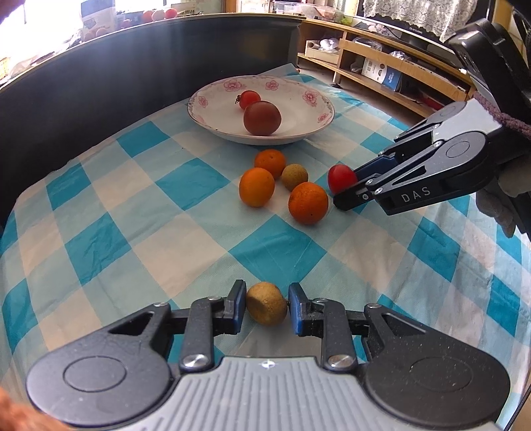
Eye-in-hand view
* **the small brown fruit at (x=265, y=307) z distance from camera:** 13.9 cm.
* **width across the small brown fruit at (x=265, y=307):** 2.3 cm.
